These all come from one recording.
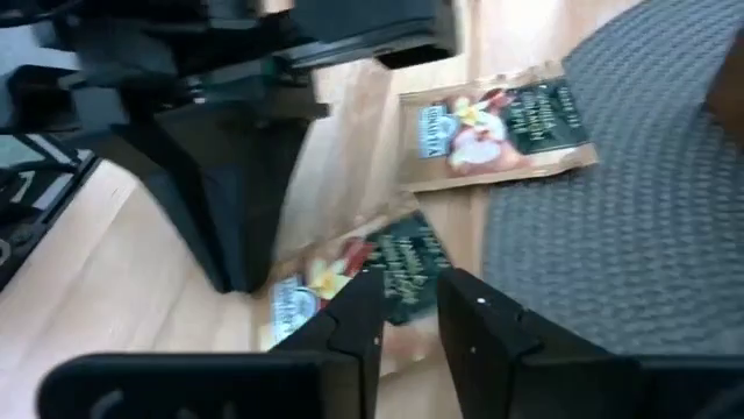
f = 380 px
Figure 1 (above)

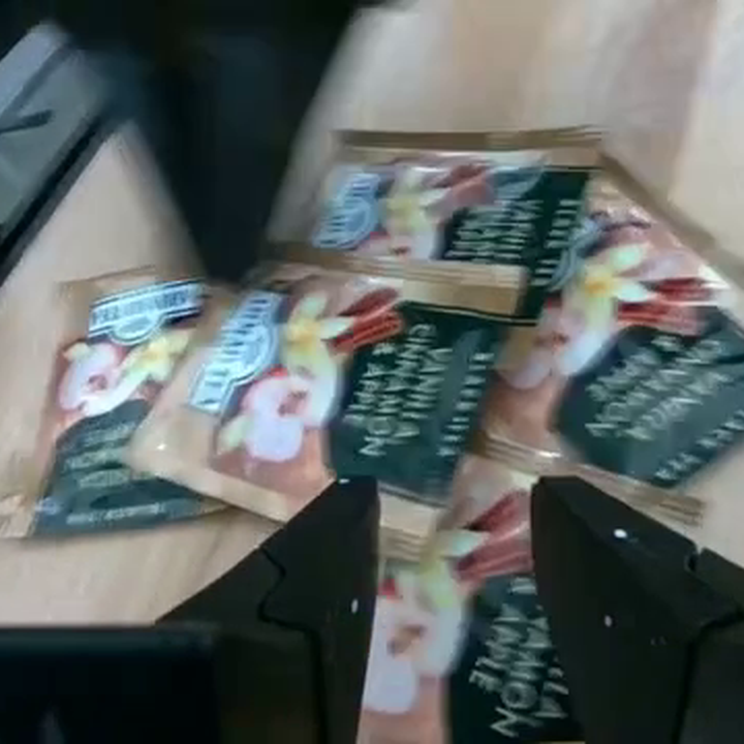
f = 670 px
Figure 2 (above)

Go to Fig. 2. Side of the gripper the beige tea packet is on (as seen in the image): left
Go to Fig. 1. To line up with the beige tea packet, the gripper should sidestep right.
